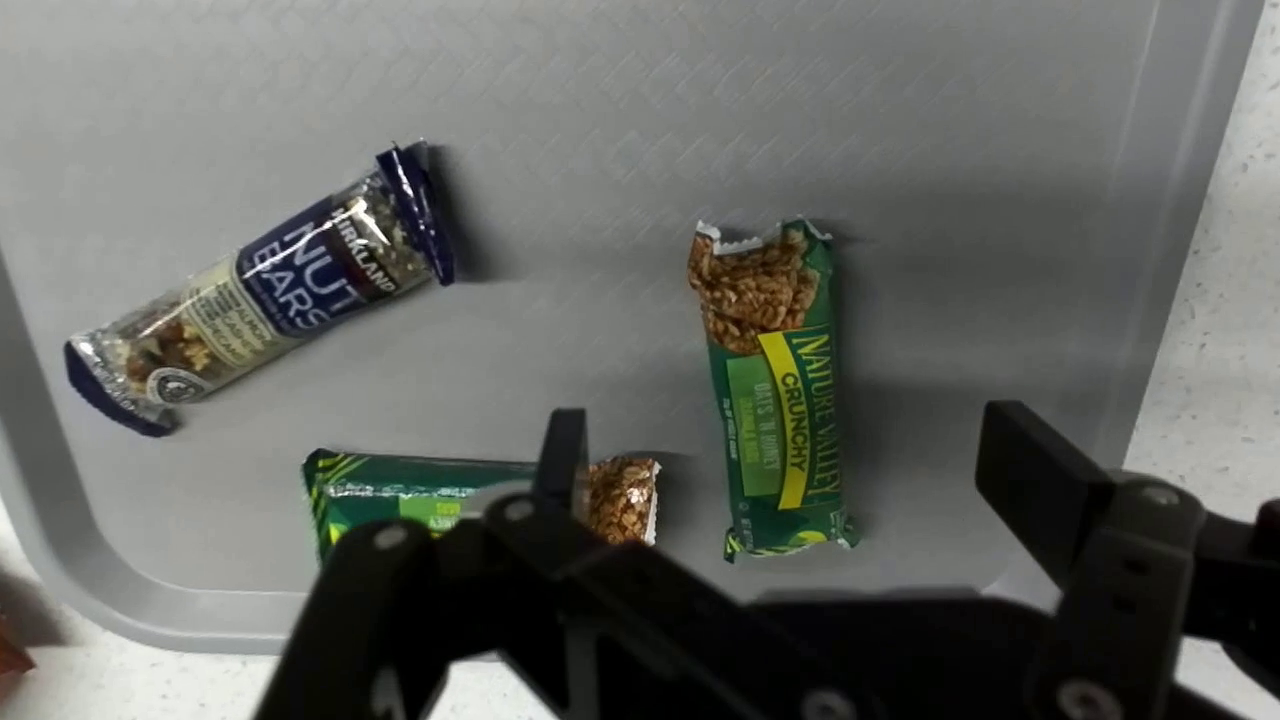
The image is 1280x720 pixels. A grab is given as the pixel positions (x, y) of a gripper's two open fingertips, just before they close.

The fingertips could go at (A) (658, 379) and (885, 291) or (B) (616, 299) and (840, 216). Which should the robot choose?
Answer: A

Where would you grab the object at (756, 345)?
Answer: [[687, 406], [861, 379]]

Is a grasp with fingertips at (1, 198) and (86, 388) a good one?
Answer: No

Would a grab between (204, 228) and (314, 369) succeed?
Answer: Yes

